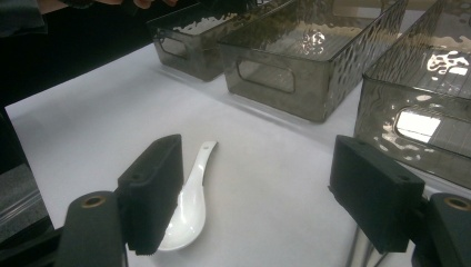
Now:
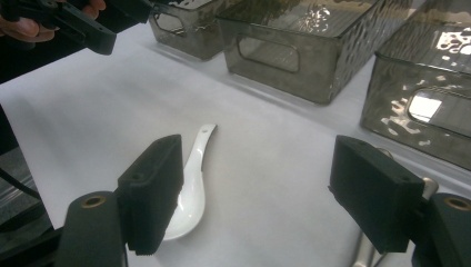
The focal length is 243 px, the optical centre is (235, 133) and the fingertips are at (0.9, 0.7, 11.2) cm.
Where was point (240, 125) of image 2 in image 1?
[240, 142]
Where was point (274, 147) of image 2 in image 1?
[272, 162]
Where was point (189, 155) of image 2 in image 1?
[191, 171]
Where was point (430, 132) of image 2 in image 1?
[418, 148]
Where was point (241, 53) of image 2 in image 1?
[241, 75]
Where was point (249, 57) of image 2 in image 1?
[248, 78]
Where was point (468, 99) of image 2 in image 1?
[451, 118]
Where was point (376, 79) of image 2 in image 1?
[365, 99]
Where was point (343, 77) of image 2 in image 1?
[337, 97]
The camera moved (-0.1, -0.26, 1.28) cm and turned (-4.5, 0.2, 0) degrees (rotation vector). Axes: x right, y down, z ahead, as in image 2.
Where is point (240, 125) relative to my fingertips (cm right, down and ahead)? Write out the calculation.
Same point in image 1: (240, 142)
Lens distortion: small
With the camera's turn undone = (240, 142) rotated by (4.5, -0.2, 0) degrees = (239, 123)
Parallax in y = 123 - 125 = -2 px, too small to triangulate
Estimated depth: about 26.4 cm
Right of the camera = (x - centre x) * depth / focal length = (240 - 235) * 26.4 / 243 = 0.5 cm
Down from the camera = (y - centre y) * depth / focal length = (125 - 133) * 26.4 / 243 = -0.9 cm
From the fingertips = (right, down, depth) - fingertips = (0.5, -0.9, 26.4) - (0.9, 0.7, 11.2) = (-0.4, -1.6, 15.2) cm
Would the fingertips close on that exact spot? no
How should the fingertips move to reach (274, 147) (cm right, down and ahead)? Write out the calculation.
Same point in image 1: (272, 162)
Lens distortion: small
With the camera's turn undone = (272, 162) rotated by (4.5, -0.2, 0) degrees = (271, 143)
Parallax in y = 143 - 147 = -4 px, too small to triangulate
Estimated depth: about 23.6 cm
Right of the camera = (x - centre x) * depth / focal length = (274 - 235) * 23.6 / 243 = 3.8 cm
Down from the camera = (y - centre y) * depth / focal length = (147 - 133) * 23.6 / 243 = 1.4 cm
From the fingertips = (right, down, depth) - fingertips = (3.8, 1.4, 23.6) - (0.9, 0.7, 11.2) = (2.9, 0.7, 12.4) cm
Would the fingertips close on that exact spot? no
